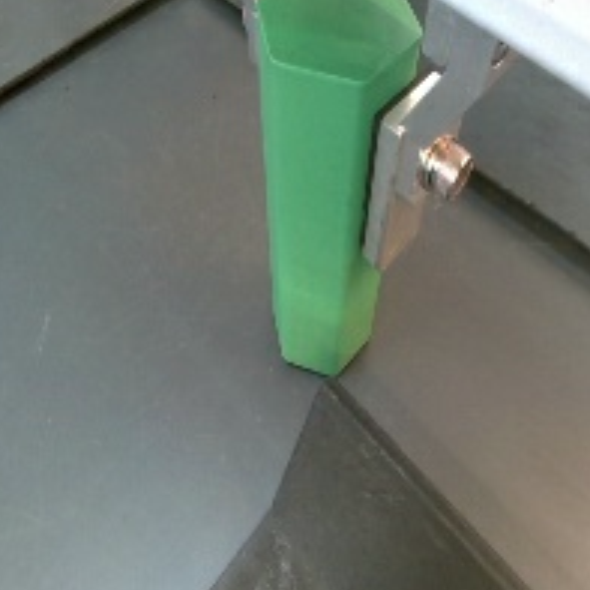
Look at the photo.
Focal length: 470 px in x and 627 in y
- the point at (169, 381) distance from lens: 7.4 inches
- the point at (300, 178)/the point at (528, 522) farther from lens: the point at (528, 522)
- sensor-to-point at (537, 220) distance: 8.3 inches
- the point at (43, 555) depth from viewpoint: 6.3 inches
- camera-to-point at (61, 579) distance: 6.1 inches
